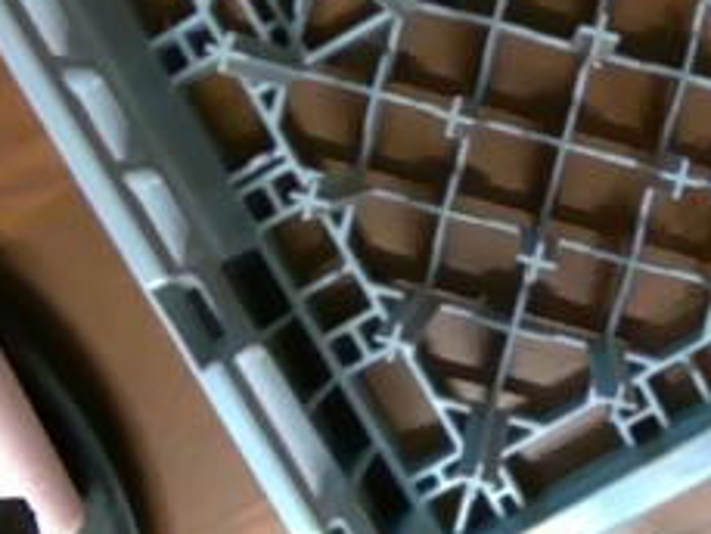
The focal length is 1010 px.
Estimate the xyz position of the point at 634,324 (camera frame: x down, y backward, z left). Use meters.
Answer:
(0.024, -0.397, -0.113)

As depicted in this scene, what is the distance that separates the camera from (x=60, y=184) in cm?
44.3

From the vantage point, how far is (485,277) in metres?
0.41

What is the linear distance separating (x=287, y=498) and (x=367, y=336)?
9.1 cm

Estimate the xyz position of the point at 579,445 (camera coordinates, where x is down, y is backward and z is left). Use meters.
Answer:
(0.073, -0.407, -0.092)

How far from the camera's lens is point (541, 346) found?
40.6cm

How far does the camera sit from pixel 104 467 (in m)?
0.44

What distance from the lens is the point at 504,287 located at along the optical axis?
16.04 inches

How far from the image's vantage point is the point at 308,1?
15.63 inches

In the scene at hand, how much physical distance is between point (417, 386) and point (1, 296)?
0.18m

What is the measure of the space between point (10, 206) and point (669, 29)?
0.28 m

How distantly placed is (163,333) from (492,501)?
0.501 feet

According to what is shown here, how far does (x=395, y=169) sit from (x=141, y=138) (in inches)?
3.89

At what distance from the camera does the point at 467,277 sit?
1.346ft

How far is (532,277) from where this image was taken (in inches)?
15.61

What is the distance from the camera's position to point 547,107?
0.39m

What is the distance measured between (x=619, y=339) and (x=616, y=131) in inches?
3.29

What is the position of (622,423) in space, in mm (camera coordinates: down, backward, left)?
(64, -398, -108)
